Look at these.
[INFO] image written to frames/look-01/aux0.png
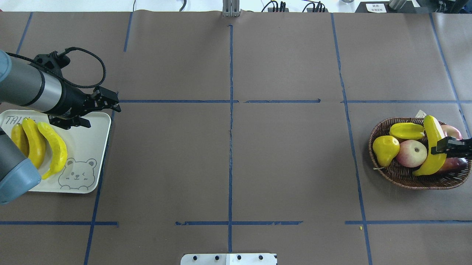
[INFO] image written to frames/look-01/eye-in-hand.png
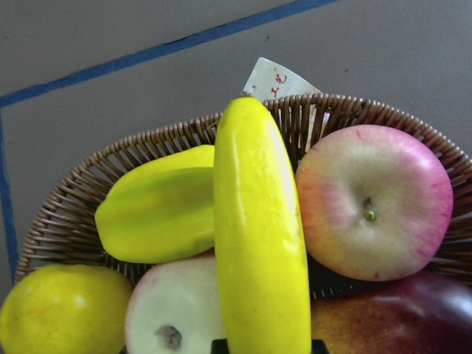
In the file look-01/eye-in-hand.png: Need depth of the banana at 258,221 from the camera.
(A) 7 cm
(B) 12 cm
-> B
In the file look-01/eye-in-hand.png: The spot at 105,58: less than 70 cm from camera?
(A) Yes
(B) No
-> A
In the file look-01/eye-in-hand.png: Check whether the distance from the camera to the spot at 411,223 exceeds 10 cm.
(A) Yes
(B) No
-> A
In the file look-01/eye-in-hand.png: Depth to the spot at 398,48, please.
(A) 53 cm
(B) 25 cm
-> B
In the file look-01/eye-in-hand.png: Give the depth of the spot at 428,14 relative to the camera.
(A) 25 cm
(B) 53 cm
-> A
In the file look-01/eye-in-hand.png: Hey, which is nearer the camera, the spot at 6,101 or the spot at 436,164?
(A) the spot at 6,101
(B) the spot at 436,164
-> B
